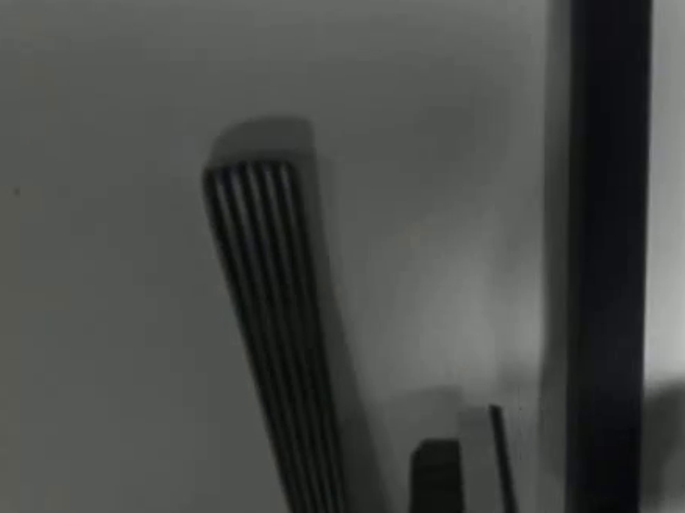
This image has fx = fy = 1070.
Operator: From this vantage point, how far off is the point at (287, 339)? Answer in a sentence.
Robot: The point at (287, 339) has a depth from the camera of 6.4 inches.
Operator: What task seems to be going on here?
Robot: No clear task can be made out from this picture.
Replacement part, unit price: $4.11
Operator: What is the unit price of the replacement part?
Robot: $4.11
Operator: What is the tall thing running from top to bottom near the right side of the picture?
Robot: It is a straight, dark bar, though its exact purpose isn't clear.
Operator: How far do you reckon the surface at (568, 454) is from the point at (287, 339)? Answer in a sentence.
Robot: The 3D distance between the surface at (568, 454) and the point at (287, 339) comes to 2.0 inches.
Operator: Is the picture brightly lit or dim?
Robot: Dim
